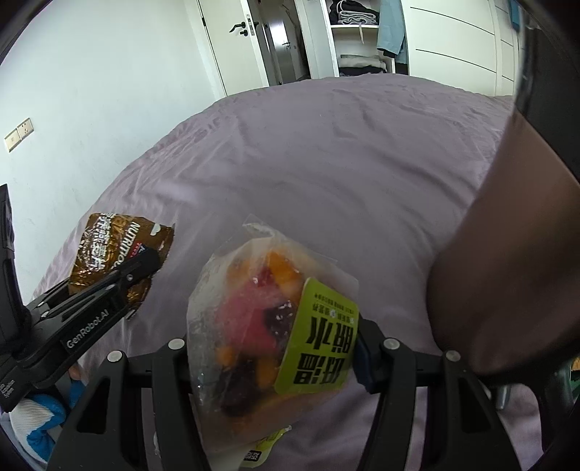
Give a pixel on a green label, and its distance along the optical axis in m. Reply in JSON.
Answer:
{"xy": [322, 344], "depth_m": 0.074}

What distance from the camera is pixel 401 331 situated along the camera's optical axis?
4.77 inches

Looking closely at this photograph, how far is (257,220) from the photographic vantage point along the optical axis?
212mm

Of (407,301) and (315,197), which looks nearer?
(407,301)

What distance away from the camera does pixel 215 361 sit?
0.06 m

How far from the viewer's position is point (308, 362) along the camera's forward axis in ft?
0.23

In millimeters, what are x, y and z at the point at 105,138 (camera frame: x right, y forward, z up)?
(-964, 833, 572)

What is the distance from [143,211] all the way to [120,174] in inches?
12.59

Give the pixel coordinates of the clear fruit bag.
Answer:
(268, 326)

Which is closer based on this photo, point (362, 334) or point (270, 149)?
point (362, 334)

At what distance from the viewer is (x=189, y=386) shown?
0.06m

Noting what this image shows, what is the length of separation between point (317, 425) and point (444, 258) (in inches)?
5.46

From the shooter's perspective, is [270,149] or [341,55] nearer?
[270,149]

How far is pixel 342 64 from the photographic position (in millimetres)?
1036

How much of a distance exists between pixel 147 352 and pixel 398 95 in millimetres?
698

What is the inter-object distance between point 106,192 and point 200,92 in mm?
1576

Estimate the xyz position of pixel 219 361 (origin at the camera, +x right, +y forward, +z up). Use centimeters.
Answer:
(-2.1, 6.4, -3.9)

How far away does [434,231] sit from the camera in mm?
167

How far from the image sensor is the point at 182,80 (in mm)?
1252
